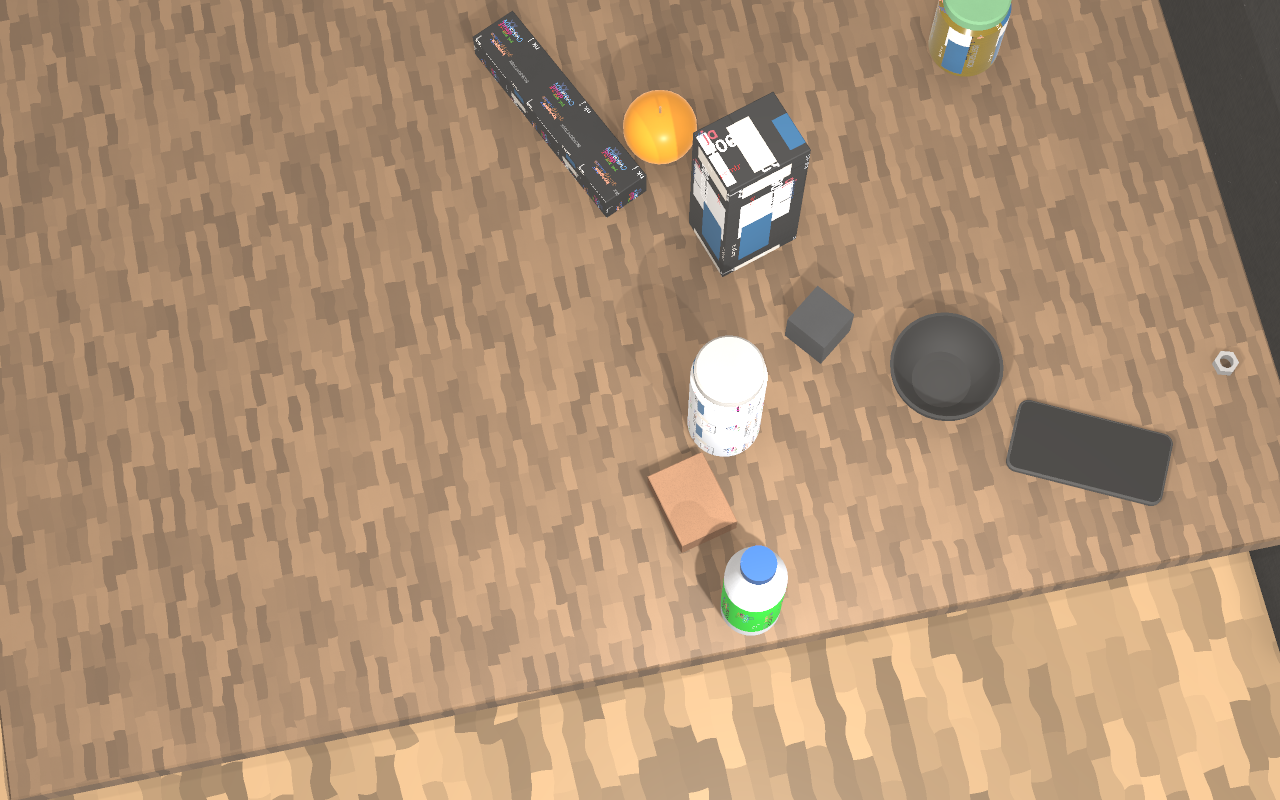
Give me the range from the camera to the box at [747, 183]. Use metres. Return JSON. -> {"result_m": 1.9}
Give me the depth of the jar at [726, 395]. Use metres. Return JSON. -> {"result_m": 1.9}
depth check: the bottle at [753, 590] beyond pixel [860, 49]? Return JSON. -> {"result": false}
